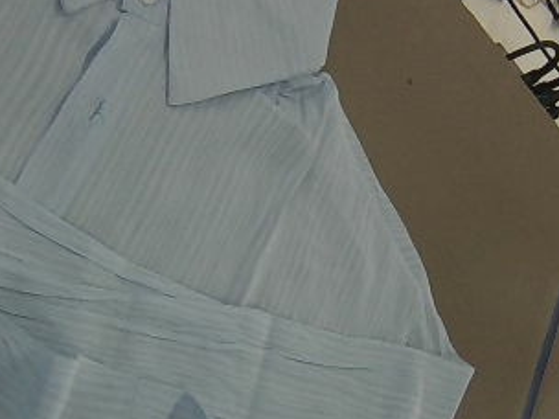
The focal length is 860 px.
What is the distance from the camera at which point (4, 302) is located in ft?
1.12

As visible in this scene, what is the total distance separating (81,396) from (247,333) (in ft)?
0.33

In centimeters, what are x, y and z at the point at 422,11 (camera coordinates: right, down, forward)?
(8.7, -12.2, 55.5)

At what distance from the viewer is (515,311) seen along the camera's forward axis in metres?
0.60

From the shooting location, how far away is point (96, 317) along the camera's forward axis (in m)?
0.37

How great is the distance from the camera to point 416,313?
526 mm

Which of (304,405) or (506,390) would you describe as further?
(506,390)

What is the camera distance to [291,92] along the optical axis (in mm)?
471

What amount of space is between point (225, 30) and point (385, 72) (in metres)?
0.12

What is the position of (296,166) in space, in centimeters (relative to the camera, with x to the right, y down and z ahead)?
(0.9, -2.3, 46.8)

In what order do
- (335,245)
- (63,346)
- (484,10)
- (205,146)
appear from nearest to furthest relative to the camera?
(63,346) < (205,146) < (335,245) < (484,10)

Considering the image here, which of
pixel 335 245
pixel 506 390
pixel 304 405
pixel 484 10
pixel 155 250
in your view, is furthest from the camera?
pixel 484 10

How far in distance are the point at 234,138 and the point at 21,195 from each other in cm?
12.6

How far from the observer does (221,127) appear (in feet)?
1.42

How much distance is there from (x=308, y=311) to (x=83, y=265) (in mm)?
143

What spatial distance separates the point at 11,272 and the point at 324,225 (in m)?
0.19

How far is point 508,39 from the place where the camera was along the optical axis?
80.1 cm

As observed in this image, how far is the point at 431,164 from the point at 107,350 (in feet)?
0.86

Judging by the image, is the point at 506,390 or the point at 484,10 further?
the point at 484,10

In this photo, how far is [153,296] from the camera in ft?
1.29

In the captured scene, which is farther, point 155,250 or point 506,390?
point 506,390

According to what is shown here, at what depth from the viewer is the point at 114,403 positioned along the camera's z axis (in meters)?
0.37

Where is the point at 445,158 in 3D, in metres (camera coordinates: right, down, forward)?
(0.105, -0.031, 0.562)
